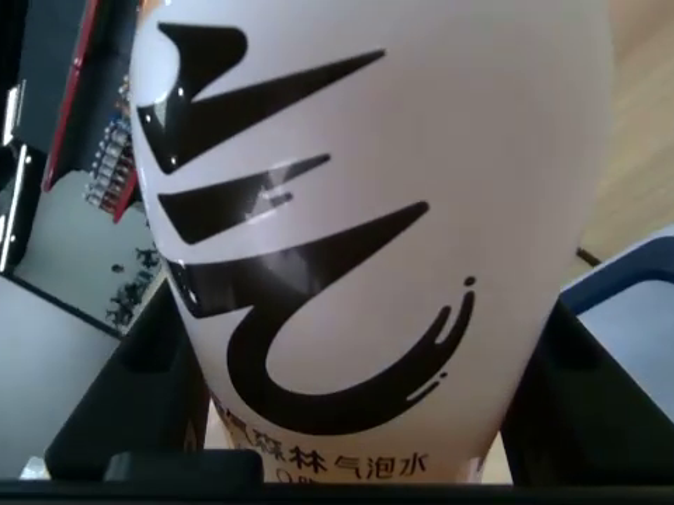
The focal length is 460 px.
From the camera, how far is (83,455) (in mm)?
65

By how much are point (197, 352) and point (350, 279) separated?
34 millimetres

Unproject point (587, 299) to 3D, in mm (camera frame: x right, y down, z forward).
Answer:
(101, 19, 192)

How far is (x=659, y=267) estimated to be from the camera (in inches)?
6.77

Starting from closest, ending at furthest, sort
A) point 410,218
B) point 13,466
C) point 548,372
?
point 410,218, point 548,372, point 13,466

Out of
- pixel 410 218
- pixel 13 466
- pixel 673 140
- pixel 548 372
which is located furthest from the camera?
pixel 13 466

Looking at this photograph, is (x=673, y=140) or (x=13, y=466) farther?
(x=13, y=466)

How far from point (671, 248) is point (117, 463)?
0.187m

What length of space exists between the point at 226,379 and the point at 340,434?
0.021 m

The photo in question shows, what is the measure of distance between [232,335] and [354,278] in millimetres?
22

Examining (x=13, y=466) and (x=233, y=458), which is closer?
(x=233, y=458)

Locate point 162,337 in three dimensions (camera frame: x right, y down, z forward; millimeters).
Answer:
(-34, 17, 88)

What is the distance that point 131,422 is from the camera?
0.231 feet

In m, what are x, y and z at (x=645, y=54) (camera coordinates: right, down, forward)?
(0.200, -0.130, 0.310)

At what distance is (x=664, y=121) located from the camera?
0.278 metres

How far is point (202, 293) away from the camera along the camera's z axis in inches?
2.66

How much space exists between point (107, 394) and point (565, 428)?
74 millimetres

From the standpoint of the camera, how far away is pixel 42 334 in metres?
0.646

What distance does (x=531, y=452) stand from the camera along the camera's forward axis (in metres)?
0.085

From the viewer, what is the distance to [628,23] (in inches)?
13.10

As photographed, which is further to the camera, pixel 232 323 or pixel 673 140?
pixel 673 140

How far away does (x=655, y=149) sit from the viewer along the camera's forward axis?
0.276 metres

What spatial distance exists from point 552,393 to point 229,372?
0.177 ft
